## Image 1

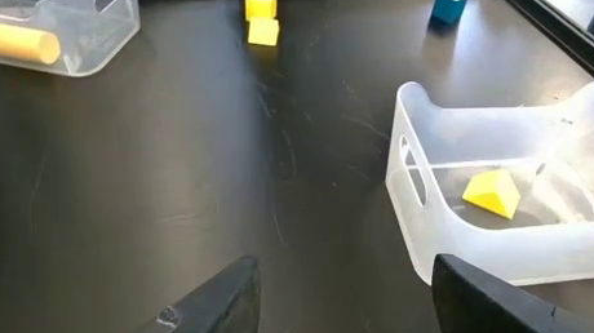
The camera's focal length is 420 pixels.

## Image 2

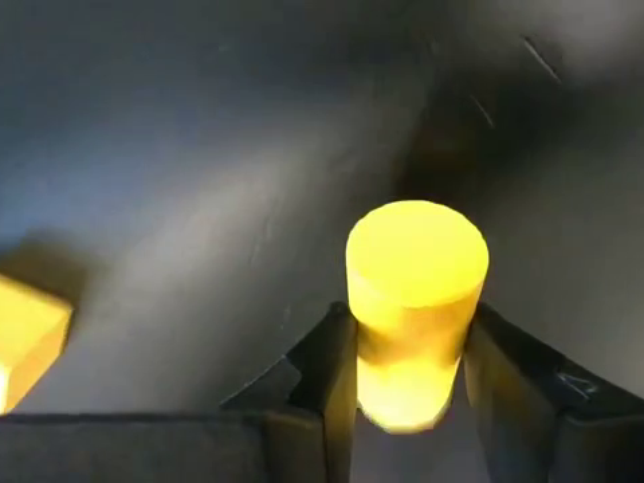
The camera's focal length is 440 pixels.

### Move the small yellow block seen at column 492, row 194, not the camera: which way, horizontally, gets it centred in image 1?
Left

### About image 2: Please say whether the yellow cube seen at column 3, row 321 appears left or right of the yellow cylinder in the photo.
Left

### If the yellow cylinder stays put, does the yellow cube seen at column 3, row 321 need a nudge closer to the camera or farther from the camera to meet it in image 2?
Closer

